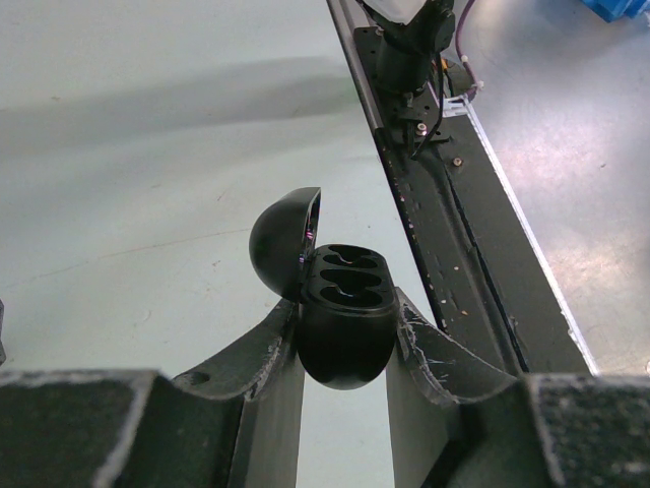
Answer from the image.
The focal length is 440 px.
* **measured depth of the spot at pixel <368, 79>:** 53 centimeters
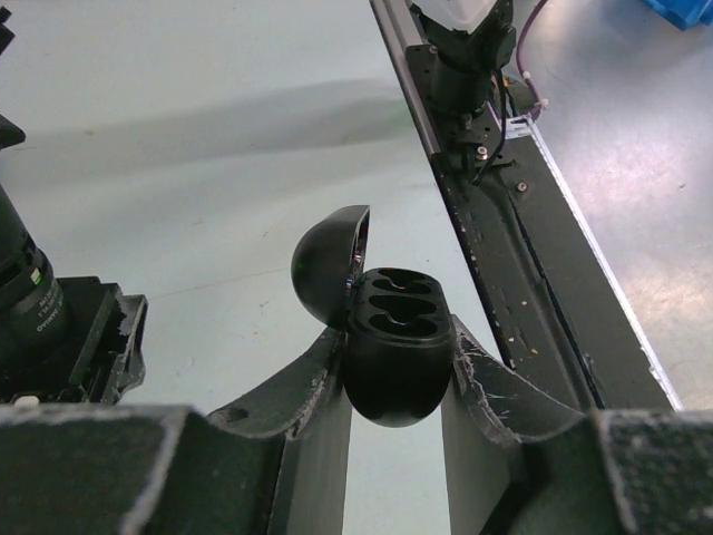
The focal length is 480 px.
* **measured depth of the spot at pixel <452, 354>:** 11 centimeters
